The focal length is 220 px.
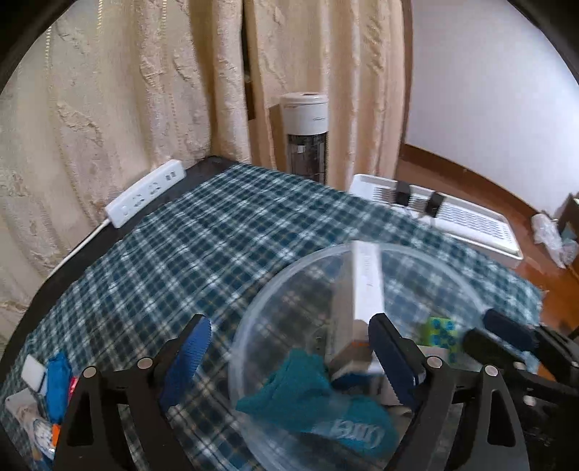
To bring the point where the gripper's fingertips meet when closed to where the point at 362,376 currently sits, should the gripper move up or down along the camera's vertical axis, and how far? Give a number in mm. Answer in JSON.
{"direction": "down", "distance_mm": 35}

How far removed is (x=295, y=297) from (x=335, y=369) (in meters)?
0.10

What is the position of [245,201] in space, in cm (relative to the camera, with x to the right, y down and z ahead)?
(-6.9, -8.0, 32.7)

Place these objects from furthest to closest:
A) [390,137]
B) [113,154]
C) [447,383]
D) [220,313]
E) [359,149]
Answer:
1. [390,137]
2. [359,149]
3. [113,154]
4. [220,313]
5. [447,383]

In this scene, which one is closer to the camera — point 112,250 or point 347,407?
point 347,407

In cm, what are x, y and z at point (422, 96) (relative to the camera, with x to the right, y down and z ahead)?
(130.4, -157.6, 151.4)

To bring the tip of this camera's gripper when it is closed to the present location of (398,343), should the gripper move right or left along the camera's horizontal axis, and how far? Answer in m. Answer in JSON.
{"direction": "right", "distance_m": 0.044}

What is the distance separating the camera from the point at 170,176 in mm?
391

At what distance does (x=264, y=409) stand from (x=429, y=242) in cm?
25.7

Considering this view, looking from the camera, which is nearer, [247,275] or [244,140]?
[247,275]

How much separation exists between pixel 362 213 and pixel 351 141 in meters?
0.61

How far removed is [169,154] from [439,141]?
2.44 metres

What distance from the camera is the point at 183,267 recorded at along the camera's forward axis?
24.7cm

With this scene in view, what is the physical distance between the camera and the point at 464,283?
6.60 inches

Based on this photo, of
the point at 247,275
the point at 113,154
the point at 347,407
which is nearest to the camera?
the point at 347,407

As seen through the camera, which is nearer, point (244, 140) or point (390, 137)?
point (244, 140)

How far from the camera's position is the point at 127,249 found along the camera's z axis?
11.06 inches

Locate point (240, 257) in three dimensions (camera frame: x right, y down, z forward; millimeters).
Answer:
(-58, 3, 251)

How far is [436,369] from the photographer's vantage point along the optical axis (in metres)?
0.06

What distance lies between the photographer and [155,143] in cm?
33.8

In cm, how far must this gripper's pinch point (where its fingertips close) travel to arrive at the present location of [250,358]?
5.3

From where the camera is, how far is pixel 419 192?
0.53 meters

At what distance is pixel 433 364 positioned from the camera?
0.06m

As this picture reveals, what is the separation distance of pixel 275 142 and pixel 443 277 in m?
0.49

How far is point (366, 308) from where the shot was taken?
0.421ft

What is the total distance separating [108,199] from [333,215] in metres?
0.42

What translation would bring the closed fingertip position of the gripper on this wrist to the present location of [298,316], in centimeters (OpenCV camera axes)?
(0.7, 2.2, 6.9)
